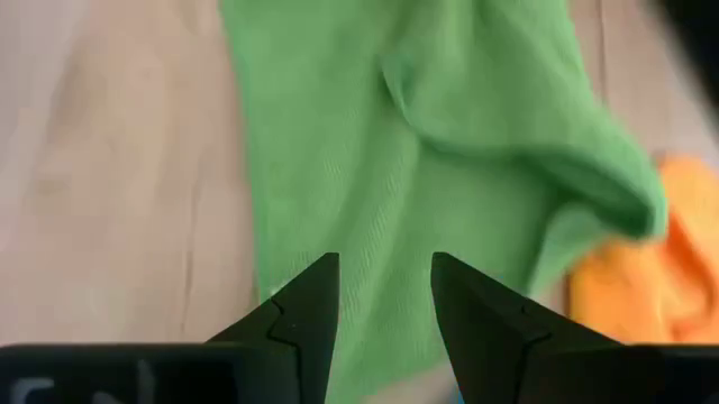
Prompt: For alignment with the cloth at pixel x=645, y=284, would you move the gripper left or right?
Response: Right, judging by the image.

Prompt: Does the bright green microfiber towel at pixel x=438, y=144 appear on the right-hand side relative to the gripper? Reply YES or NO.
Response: YES.

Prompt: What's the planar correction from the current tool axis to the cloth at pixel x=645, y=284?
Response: To center the cloth at pixel x=645, y=284 on the tool axis, the gripper moves 12.3 cm to the right and 3.8 cm down.

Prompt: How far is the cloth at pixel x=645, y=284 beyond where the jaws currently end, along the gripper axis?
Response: Estimated 4.8 cm.

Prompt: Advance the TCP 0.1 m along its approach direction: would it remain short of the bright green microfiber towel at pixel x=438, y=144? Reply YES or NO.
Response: NO.

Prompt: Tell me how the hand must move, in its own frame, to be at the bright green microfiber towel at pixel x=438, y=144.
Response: It's 3.0 cm to the right, 2.0 cm up and 8.3 cm forward in the gripper's frame.

